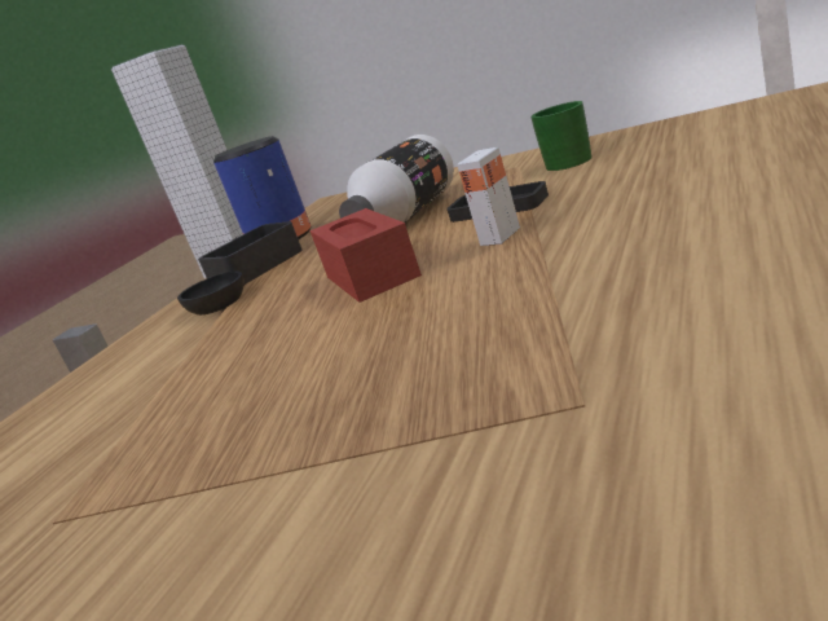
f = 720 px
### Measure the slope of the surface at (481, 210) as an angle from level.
roughly 90 degrees

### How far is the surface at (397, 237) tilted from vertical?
roughly 0 degrees

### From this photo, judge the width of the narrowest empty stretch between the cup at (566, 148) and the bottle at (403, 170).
roughly 88 mm

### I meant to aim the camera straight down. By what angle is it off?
roughly 69 degrees

